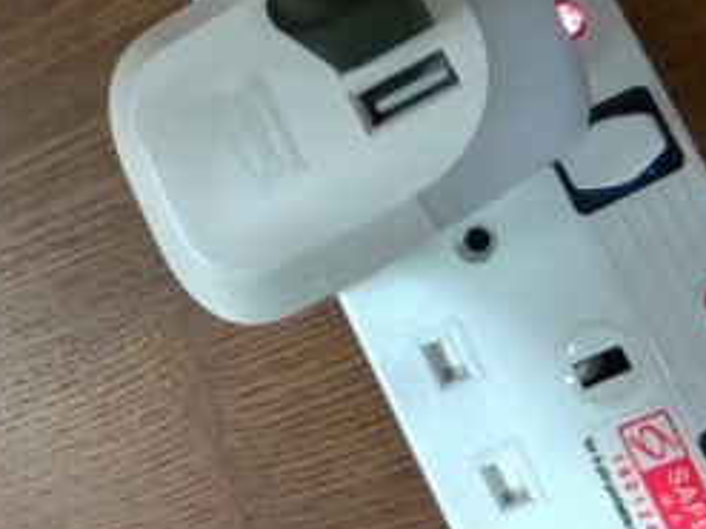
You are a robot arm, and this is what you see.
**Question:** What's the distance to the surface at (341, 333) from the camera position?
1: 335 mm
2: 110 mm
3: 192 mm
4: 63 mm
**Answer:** 3: 192 mm

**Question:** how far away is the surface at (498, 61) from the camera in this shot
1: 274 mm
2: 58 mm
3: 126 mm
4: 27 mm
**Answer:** 3: 126 mm

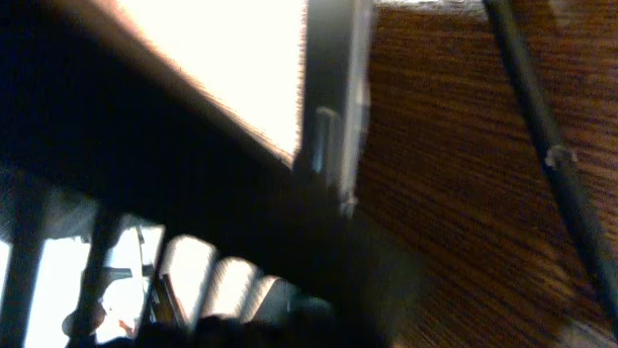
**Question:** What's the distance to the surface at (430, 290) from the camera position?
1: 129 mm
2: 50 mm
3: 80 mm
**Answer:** 3: 80 mm

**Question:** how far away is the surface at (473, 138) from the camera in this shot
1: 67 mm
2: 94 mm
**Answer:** 1: 67 mm

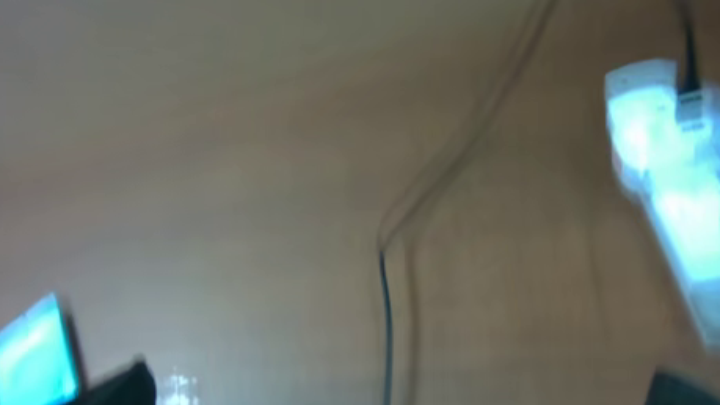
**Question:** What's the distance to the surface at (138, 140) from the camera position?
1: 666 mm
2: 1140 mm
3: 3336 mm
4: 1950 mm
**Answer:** 1: 666 mm

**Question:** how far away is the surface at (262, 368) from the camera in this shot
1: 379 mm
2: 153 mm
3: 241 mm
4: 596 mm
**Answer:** 1: 379 mm

